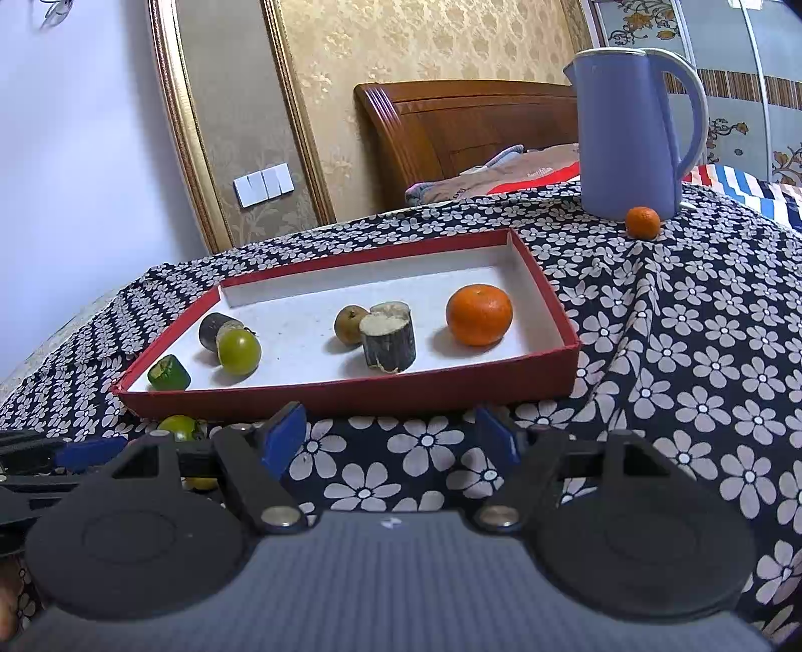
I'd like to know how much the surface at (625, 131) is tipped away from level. 83 deg
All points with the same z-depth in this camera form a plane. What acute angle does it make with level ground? 60 deg
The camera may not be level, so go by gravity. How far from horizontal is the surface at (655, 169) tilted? 82 deg
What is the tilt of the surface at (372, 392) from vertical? 4 deg
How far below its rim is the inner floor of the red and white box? 3.1 centimetres
